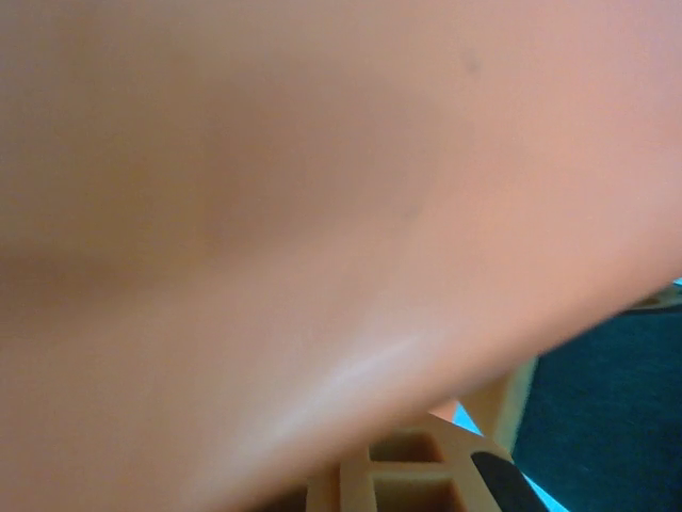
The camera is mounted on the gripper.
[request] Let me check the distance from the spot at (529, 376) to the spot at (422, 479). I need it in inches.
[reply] about 2.0 inches
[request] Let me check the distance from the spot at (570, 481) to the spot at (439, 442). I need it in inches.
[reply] about 1.9 inches
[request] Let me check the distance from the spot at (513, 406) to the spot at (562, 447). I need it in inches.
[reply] about 0.5 inches
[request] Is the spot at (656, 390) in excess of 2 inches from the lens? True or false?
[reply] true
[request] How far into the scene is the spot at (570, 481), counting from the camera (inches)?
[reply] about 3.6 inches
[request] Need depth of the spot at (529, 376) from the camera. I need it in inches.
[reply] about 3.8 inches
